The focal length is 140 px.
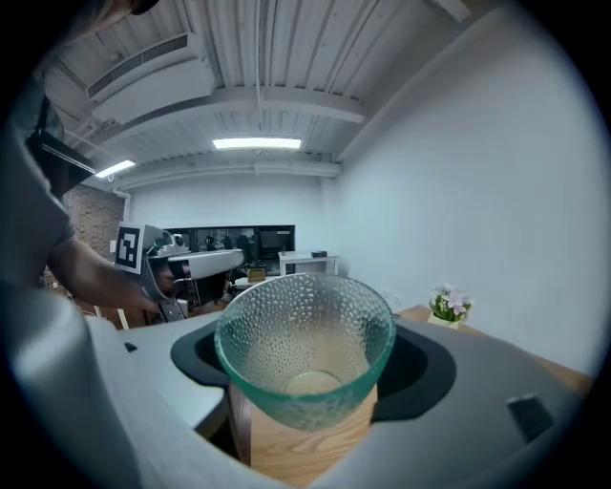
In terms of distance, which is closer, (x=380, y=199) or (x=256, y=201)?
(x=380, y=199)

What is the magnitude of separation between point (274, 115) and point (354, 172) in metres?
1.516

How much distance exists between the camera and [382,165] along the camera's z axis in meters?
1.485

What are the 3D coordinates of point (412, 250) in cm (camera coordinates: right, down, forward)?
(102.5, 9.9, 119.3)

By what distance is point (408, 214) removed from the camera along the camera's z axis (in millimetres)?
1226

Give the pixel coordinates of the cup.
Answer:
[305,350]

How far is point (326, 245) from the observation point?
316.5cm

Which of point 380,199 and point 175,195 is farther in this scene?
point 175,195

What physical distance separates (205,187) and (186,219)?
88.6 centimetres

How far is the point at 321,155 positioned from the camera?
2978 mm

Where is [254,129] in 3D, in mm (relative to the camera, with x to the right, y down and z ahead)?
(-855, -1865, 2010)

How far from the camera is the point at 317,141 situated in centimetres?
248.9

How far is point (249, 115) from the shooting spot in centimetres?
166.6

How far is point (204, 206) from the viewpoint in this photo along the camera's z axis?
2929 mm

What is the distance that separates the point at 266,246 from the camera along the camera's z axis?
3465 millimetres

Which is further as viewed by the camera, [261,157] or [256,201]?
[256,201]

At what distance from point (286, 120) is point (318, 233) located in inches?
91.55

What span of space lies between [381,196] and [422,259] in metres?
0.872
